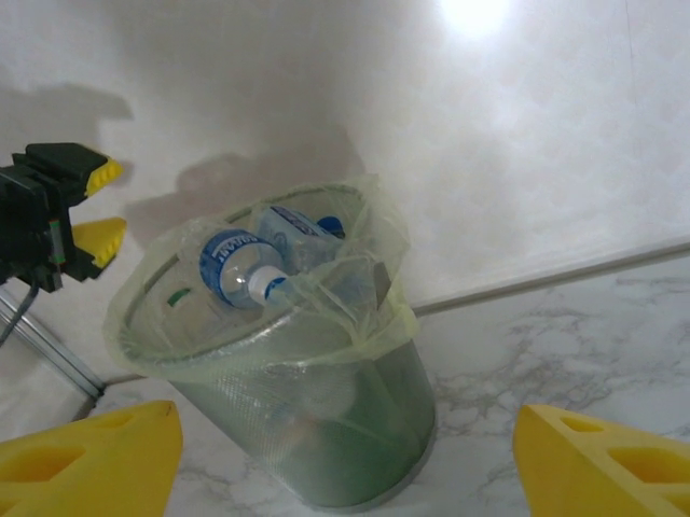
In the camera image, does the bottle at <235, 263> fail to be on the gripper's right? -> Yes.
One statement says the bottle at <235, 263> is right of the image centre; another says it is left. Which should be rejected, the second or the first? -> The first.
